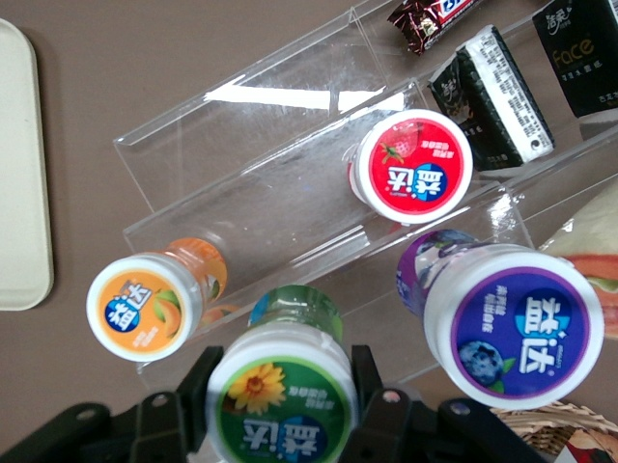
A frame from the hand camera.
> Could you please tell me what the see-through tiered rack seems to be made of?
It seems to be made of clear plastic, such as acrylic.
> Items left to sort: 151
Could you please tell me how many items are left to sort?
There are 151 items left to sort.
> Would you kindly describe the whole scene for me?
Four small round containers with white-rimmed lids and colourful labels are on or around a clear stepped stand on a brownish surface. Some dark packets sit near the top right, with part of a sandwich-like item at the right edge and a cream tray at the left. Black gripper fingers reach in from the bottom.
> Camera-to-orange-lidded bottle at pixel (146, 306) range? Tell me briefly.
About 18.5 cm.
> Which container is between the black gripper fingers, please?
The one with the green label
